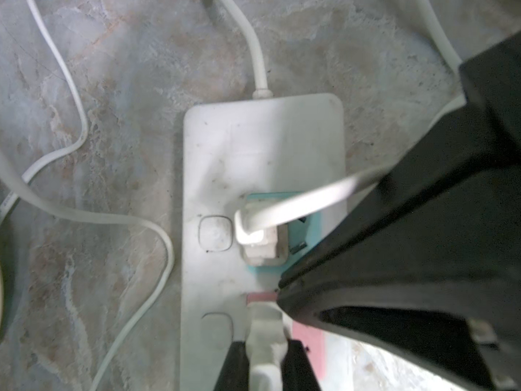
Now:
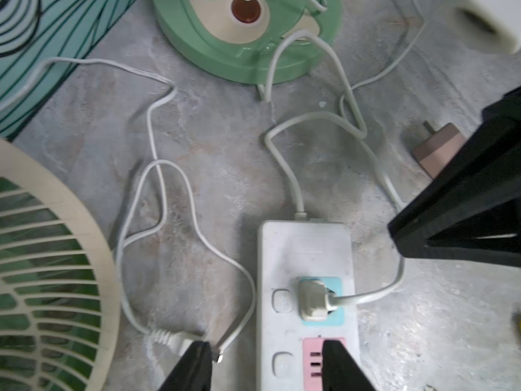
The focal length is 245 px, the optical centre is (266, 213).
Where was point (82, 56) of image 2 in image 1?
out of view
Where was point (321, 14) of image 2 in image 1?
out of view
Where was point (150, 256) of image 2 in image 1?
[64, 183]
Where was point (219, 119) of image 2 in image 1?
out of view
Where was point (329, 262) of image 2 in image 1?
[298, 168]
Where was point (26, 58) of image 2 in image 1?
out of view
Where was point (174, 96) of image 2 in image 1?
out of view
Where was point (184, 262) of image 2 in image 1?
[105, 187]
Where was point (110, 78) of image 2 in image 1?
out of view
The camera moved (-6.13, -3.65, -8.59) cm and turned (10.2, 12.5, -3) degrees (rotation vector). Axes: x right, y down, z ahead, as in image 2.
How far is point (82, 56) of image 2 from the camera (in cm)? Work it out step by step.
Match in image 1: out of view, so can't triangulate
Depth: about 26.1 cm
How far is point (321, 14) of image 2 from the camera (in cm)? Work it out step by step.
Match in image 1: out of view, so can't triangulate
Depth: about 26.8 cm
